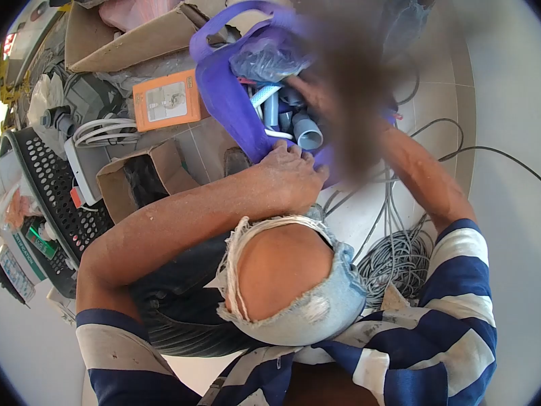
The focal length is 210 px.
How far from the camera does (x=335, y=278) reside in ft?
0.465

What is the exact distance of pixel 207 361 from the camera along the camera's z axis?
272 mm

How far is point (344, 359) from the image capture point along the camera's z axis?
14.5 centimetres

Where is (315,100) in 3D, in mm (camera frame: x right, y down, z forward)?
(73, -168, 309)

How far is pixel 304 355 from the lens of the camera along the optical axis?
0.179m

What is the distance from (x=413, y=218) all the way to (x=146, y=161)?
2.823 feet

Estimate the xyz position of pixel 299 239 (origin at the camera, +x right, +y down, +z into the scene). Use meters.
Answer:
(0.022, 0.028, 0.154)

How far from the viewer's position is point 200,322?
271 millimetres

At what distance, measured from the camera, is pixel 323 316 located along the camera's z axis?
0.131m

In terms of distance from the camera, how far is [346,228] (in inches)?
24.98

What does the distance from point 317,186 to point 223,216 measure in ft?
0.437

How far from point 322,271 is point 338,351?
0.321 feet

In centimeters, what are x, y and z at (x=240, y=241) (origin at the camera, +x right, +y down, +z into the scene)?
(-2.8, 3.6, 18.8)

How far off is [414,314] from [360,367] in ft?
0.314

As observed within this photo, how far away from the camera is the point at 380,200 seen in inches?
22.63

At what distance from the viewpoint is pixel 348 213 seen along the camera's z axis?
60.6 centimetres

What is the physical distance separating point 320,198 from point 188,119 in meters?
0.398
